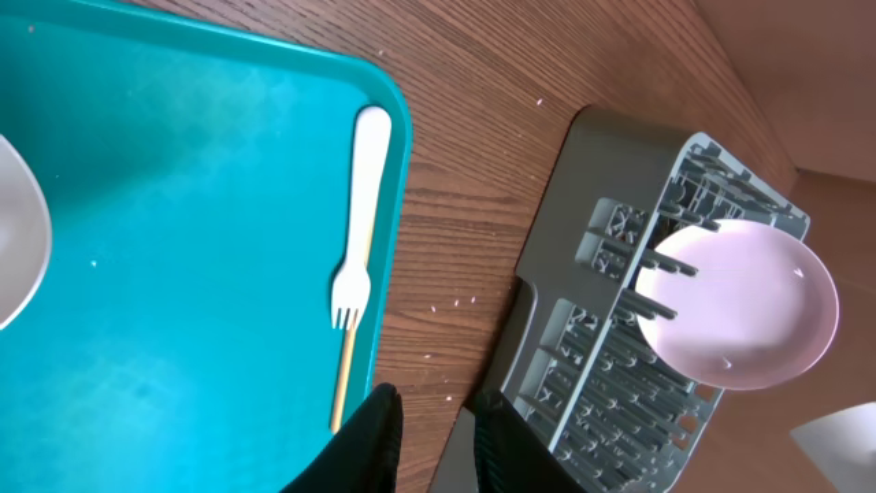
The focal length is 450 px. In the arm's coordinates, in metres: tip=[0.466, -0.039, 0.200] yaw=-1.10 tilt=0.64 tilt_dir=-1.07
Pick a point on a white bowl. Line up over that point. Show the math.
White bowl: at (25, 223)
Going straight down, the gripper lands at: (215, 180)
Offset right in the picture ~ -0.076 m
Offset up in the picture ~ 0.004 m
Picture right, in the arm's axes = (cos(yaw), sin(yaw)) = (cos(-1.10), sin(-1.10)) = (0.454, -0.891)
Picture up, in the arm's axes = (-sin(yaw), cos(yaw)) = (0.891, 0.454)
Move = offset right * picture right + offset up * picture up = -0.076 * (0.454, -0.891) + 0.004 * (0.891, 0.454) = (-0.031, 0.070) m
New position = tip + move = (0.466, -0.039) + (-0.031, 0.070) = (0.435, 0.031) m
Length of the move = sqrt((-0.031)**2 + 0.070**2) = 0.077 m
Already lined up (within 0.02 m)? 0.077 >= 0.02, so no
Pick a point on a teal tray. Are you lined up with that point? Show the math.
Teal tray: at (178, 117)
Going straight down, the gripper lands at: (215, 180)
Offset right in the picture ~ -0.010 m
Offset up in the picture ~ 0.035 m
Picture right, in the arm's axes = (cos(yaw), sin(yaw)) = (cos(-1.10), sin(-1.10)) = (0.454, -0.891)
Picture up, in the arm's axes = (-sin(yaw), cos(yaw)) = (0.891, 0.454)
Move = offset right * picture right + offset up * picture up = -0.010 * (0.454, -0.891) + 0.035 * (0.891, 0.454) = (0.027, 0.025) m
New position = tip + move = (0.466, -0.039) + (0.027, 0.025) = (0.493, -0.014) m
Length of the move = sqrt(0.027**2 + 0.025**2) = 0.037 m
Lined up (within 0.02 m)? 0.037 >= 0.02, so no
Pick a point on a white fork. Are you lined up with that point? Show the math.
White fork: at (351, 289)
Going straight down, the gripper lands at: (215, 180)
Offset right in the picture ~ 0.069 m
Offset up in the picture ~ -0.085 m
Picture right, in the arm's axes = (cos(yaw), sin(yaw)) = (cos(-1.10), sin(-1.10)) = (0.454, -0.891)
Picture up, in the arm's axes = (-sin(yaw), cos(yaw)) = (0.891, 0.454)
Move = offset right * picture right + offset up * picture up = 0.069 * (0.454, -0.891) + (-0.085) * (0.891, 0.454) = (-0.044, -0.100) m
New position = tip + move = (0.466, -0.039) + (-0.044, -0.100) = (0.422, -0.139) m
Length of the move = sqrt((-0.044)**2 + (-0.100)**2) = 0.109 m
Lined up (within 0.02 m)? 0.109 >= 0.02, so no
